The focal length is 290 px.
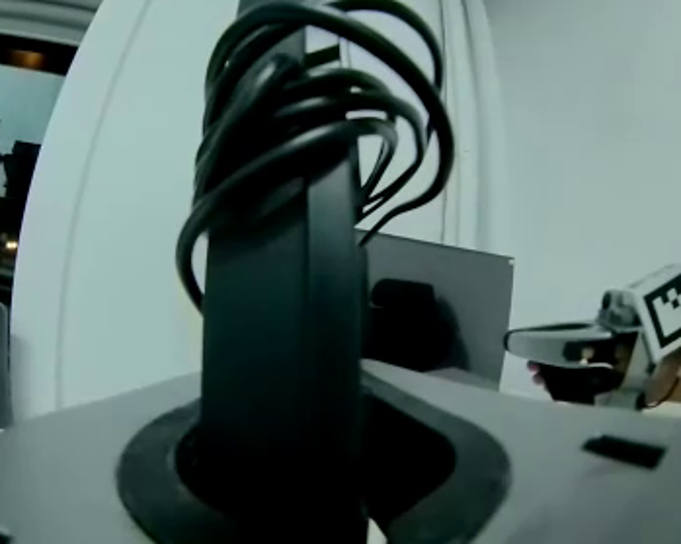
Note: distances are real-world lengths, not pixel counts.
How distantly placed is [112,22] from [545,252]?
1460mm

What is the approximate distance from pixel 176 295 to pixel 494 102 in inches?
50.46

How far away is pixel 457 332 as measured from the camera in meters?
0.642

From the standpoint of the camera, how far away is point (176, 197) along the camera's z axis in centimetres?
51.9

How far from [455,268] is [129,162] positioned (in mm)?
706

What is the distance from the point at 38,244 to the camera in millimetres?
369

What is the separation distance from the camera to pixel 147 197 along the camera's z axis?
0.488 m

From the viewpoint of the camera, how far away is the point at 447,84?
3.106 ft

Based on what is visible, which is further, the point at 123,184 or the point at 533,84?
the point at 533,84

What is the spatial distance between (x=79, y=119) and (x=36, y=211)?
0.195 metres

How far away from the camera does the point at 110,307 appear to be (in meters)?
0.472

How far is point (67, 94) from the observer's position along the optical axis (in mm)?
351

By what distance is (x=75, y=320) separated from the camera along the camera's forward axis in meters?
0.437

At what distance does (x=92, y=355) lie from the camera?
0.460m

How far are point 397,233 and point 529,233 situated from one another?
1.919 ft

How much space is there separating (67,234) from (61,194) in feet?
0.256

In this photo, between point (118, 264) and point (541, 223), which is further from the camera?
point (541, 223)

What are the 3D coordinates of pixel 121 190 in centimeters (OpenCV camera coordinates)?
(-42.1, -14.4, 45.8)

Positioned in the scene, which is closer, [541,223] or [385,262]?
[385,262]

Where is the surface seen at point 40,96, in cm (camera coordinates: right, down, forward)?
(-96.0, -51.7, 53.8)

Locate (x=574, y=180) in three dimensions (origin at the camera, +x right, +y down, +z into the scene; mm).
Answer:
(851, -285, 896)
